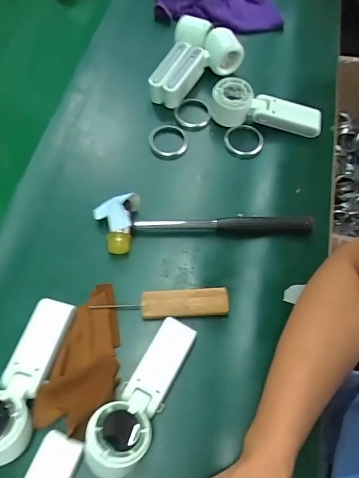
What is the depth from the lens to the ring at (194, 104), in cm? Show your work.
Opposite edges: (173, 114), (210, 114)
Real size across the view ≈ 5.9 cm
Size in pixels = 210 − 173 = 37 px
Focal length ≈ 370 px
Distance from the camera = focal length × real size ÷ size in pixels = 370 × 5.9 ÷ 37 = 59.0 cm
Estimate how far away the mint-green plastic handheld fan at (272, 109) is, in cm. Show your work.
Opposite edges: (211, 99), (321, 114)
Real size across the view ≈ 17.1 cm
Size in pixels = √((321 − 211)² + (114 − 99)²) = 111 px
Distance from the camera = focal length × real size ÷ size in pixels = 370 × 17.1 ÷ 111 = 57.0 cm
